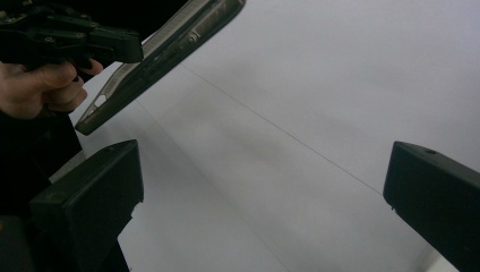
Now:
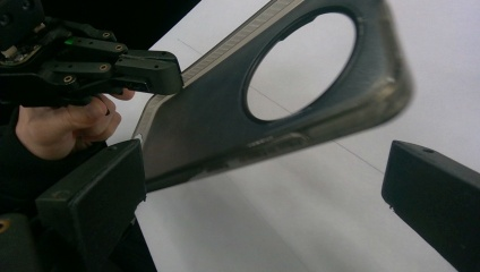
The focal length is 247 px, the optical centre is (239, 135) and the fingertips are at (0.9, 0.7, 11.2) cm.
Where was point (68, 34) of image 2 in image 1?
[51, 11]
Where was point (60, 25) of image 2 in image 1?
[45, 4]
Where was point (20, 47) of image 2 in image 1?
[9, 13]
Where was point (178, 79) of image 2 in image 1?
[139, 51]
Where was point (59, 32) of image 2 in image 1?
[44, 8]
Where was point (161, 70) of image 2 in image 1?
[126, 40]
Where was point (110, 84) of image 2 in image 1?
[83, 50]
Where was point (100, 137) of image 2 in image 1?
[66, 106]
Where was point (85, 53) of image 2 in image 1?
[64, 26]
